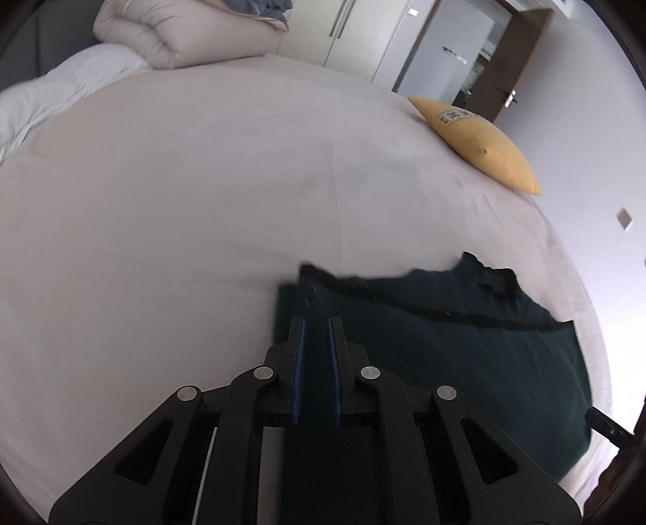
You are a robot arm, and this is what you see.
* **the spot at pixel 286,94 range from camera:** 0.492 m
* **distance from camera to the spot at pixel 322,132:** 0.393 m
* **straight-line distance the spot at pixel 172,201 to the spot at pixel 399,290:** 0.225 m
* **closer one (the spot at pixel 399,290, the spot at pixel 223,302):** the spot at pixel 223,302
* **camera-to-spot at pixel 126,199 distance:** 0.189 m
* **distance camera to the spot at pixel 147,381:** 0.117 m
